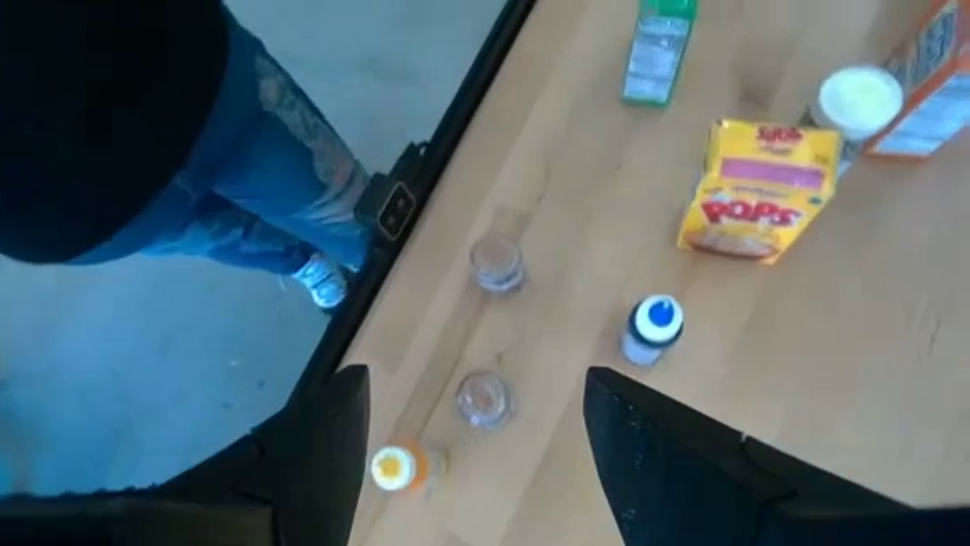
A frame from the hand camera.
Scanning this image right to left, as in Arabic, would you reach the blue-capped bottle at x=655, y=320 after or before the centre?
before
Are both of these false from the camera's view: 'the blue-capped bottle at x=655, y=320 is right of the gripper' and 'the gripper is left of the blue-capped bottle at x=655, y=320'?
no
